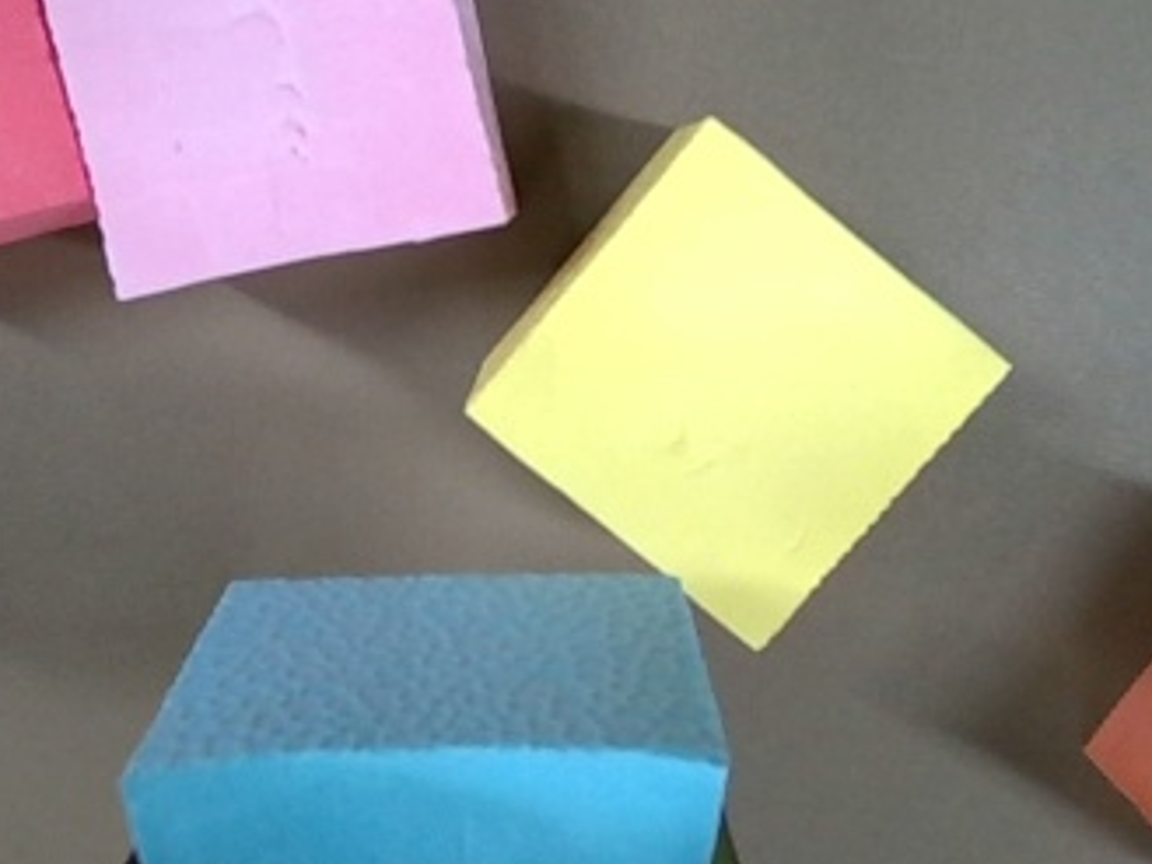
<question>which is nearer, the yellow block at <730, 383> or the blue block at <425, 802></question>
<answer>The blue block</answer>
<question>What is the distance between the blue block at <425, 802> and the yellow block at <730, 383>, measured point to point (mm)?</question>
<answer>103 mm</answer>
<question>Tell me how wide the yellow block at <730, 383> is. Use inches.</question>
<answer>2.4 in</answer>
